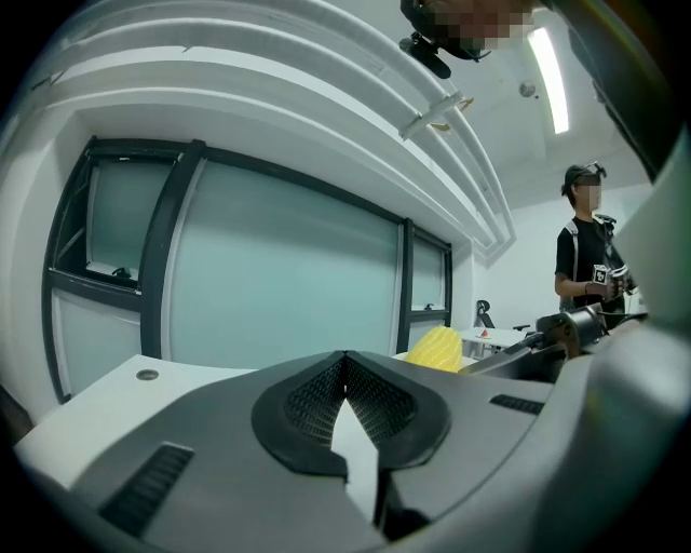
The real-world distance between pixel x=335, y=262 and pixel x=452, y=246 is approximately 159 cm.
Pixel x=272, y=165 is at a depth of 78 cm.
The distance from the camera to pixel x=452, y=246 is 177 cm.
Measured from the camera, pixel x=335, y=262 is 102 cm away.
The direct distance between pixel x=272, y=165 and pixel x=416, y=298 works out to 151 cm.
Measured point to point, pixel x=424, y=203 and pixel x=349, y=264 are 72 cm apart.
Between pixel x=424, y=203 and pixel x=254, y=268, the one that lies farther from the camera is pixel x=424, y=203.
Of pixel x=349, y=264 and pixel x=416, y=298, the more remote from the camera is pixel x=416, y=298.
